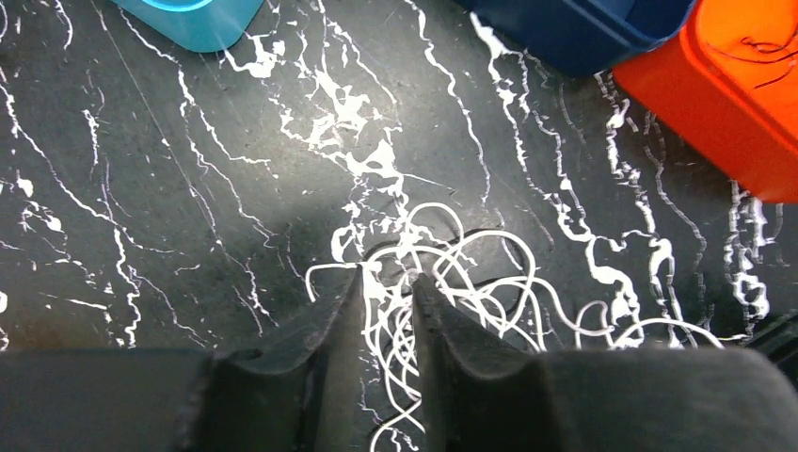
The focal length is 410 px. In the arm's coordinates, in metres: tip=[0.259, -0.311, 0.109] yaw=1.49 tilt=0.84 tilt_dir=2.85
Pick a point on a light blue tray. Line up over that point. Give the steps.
Light blue tray: pixel (203, 24)
Spot straight below the gripper: (352, 250)
Offset right in the image ≈ -0.071 m
Offset up in the image ≈ 0.109 m
Image right, in the arm's axes = (cos(yaw), sin(yaw)) = (cos(1.49), sin(1.49)) = (0.081, 0.997)
Image up, in the arm's axes = (-sin(yaw), cos(yaw)) = (-0.997, 0.081)
Move = offset right * image right + offset up * image up = -0.071 * (0.081, 0.997) + 0.109 * (-0.997, 0.081) = (-0.114, -0.062) m
Target = tip + move = (0.259, -0.311) + (-0.114, -0.062) = (0.145, -0.373) m
Length of the move = sqrt((-0.114)^2 + (-0.062)^2) = 0.130 m
Lined up before the move (within 0.02 m)? 0.130 >= 0.02, so no
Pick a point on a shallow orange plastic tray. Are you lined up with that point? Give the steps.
Shallow orange plastic tray: pixel (735, 118)
Spot straight below the gripper: (352, 250)
Offset right in the image ≈ 0.219 m
Offset up in the image ≈ 0.077 m
Image right, in the arm's axes = (cos(yaw), sin(yaw)) = (cos(1.49), sin(1.49)) = (0.081, 0.997)
Image up, in the arm's axes = (-sin(yaw), cos(yaw)) = (-0.997, 0.081)
Move = offset right * image right + offset up * image up = 0.219 * (0.081, 0.997) + 0.077 * (-0.997, 0.081) = (-0.059, 0.225) m
Target = tip + move = (0.259, -0.311) + (-0.059, 0.225) = (0.200, -0.086) m
Length of the move = sqrt((-0.059)^2 + 0.225^2) = 0.233 m
Lined up (within 0.02 m)? 0.233 >= 0.02, so no
